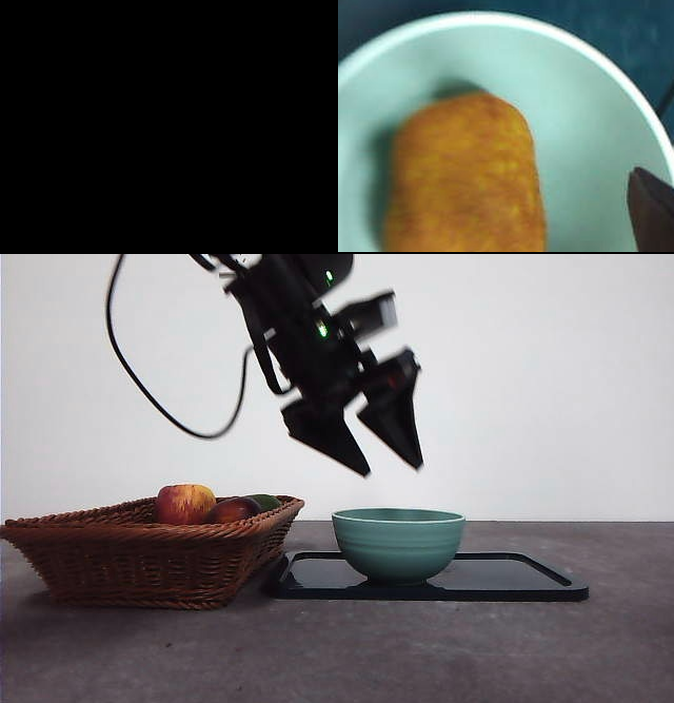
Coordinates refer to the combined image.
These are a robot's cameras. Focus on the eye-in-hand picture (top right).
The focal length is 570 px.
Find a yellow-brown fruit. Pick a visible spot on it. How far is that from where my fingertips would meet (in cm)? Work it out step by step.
Where the fingertips would meet: at (472, 187), depth ≈ 12.3 cm
Yellow-brown fruit: at (465, 204), depth ≈ 18.0 cm
Forward = object depth − fingertip depth = 18.0 − 12.3 = 5.7 cm
Right of the fingertips ≈ -0.2 cm
Down from the fingertips ≈ 1.9 cm
Straight-line distance = √(forward² + right² + down²) = √(5.7² + (-0.2)² + 1.9²) = 6.0 cm
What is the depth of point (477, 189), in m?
0.181
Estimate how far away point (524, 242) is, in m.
0.180
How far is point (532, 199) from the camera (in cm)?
18.7
